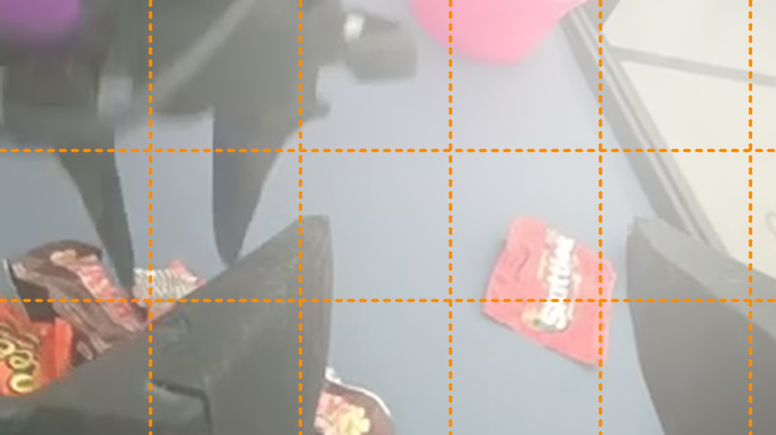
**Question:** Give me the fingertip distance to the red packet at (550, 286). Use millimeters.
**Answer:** 330

